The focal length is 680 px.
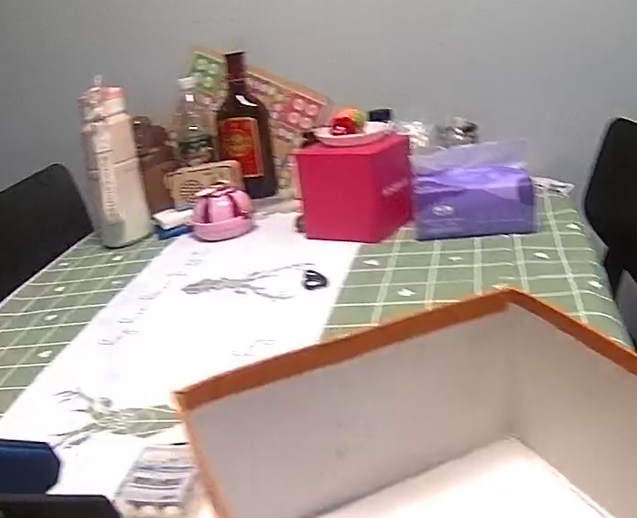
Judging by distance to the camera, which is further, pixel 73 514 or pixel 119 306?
pixel 119 306

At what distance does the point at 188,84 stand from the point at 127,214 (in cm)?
26.5

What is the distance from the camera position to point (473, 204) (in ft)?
2.68

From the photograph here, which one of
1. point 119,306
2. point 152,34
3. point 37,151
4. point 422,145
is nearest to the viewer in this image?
point 119,306

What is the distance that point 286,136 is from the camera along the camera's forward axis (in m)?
1.16

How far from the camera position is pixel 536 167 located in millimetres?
1084

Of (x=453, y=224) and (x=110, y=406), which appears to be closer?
(x=110, y=406)

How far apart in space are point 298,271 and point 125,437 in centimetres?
33.5

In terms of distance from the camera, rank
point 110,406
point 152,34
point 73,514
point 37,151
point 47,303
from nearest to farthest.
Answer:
point 73,514 → point 110,406 → point 47,303 → point 152,34 → point 37,151

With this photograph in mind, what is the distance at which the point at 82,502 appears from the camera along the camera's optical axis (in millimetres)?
180

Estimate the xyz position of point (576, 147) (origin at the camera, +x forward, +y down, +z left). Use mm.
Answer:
(1059, -196, -413)

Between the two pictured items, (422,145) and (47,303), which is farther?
(422,145)

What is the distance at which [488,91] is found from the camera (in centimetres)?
106.1

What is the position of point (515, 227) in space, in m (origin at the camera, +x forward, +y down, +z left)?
(0.817, -0.043, -0.240)

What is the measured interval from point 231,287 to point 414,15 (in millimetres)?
550

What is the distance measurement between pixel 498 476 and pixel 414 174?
1.699 ft

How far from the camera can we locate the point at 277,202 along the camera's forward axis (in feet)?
3.67

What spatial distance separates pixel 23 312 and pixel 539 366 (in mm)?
702

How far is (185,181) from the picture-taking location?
1136 mm

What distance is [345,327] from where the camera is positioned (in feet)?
2.12

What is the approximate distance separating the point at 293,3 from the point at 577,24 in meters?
0.45

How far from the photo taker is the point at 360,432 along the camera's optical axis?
15.49 inches

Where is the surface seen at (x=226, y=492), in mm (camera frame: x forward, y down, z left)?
(370, 129, 55)
